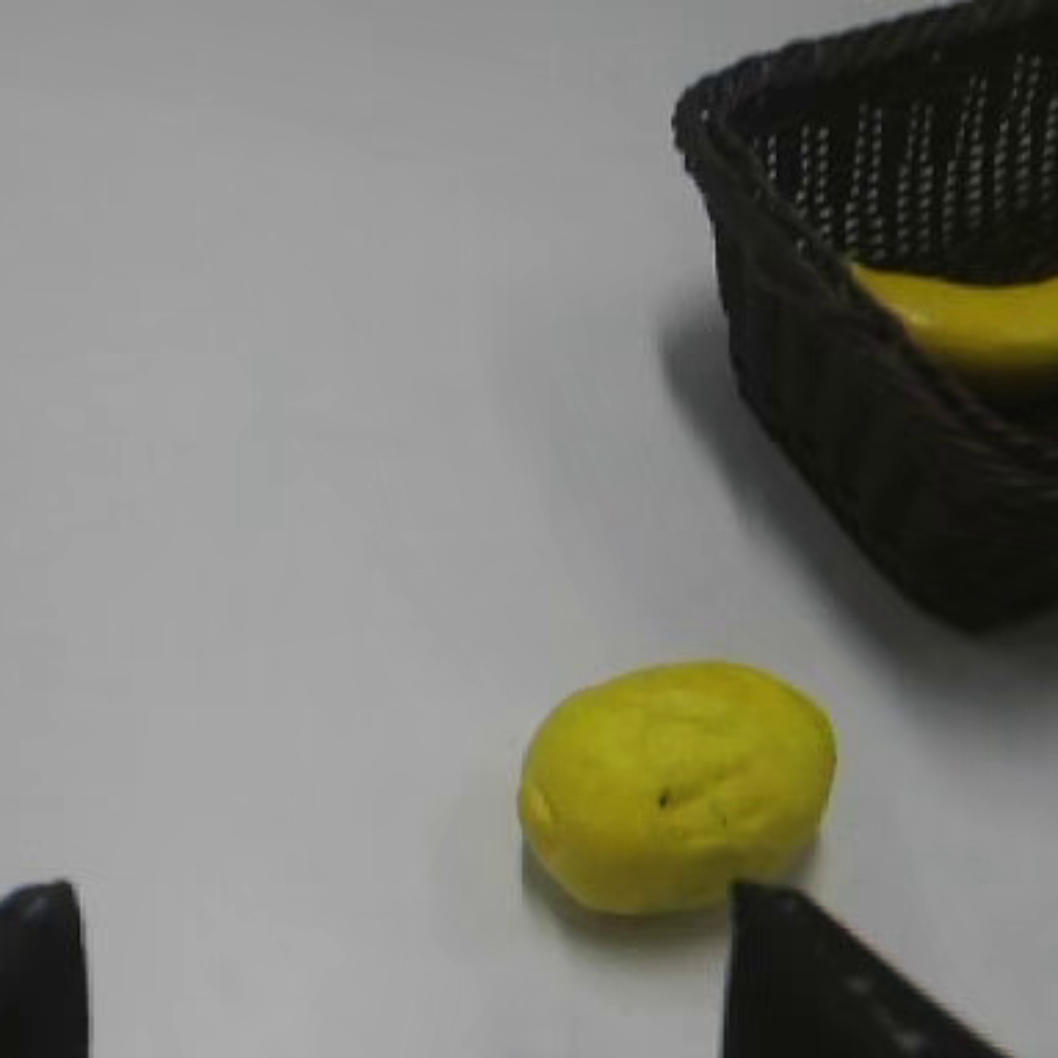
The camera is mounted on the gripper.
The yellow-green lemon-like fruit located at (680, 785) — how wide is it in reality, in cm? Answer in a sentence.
The true width of the yellow-green lemon-like fruit located at (680, 785) is 8cm.
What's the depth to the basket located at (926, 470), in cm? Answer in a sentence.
The basket located at (926, 470) appears at a camera distance of 36cm.
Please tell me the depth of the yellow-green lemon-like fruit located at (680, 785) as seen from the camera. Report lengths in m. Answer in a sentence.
The estimated depth of the yellow-green lemon-like fruit located at (680, 785) from the camera is 0.32m.
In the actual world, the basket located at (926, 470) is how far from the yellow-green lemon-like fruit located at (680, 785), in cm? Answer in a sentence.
The Euclidean distance from the basket located at (926, 470) to the yellow-green lemon-like fruit located at (680, 785) measures 11cm.
